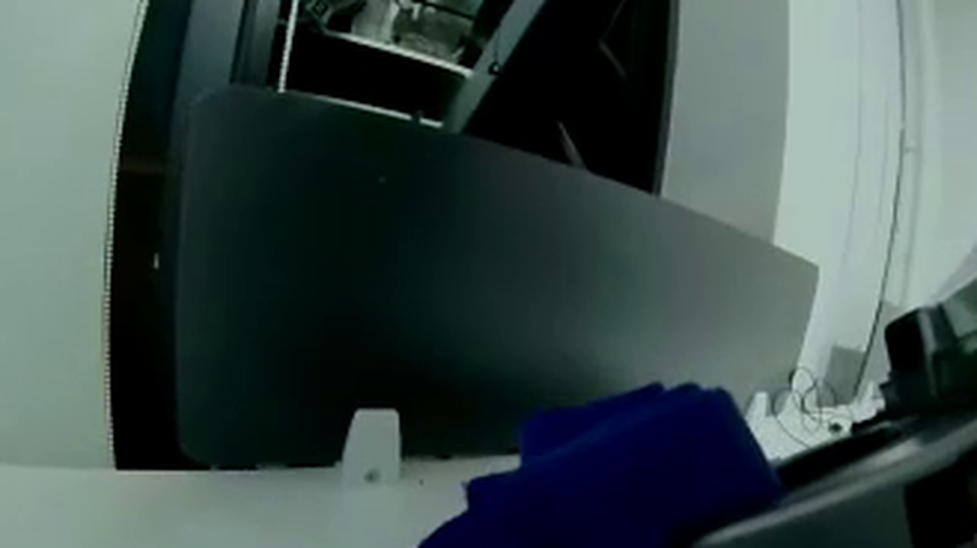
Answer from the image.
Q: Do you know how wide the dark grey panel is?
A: Probably around 0.24 metres.
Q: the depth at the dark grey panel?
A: I'd estimate 0.32 metres.
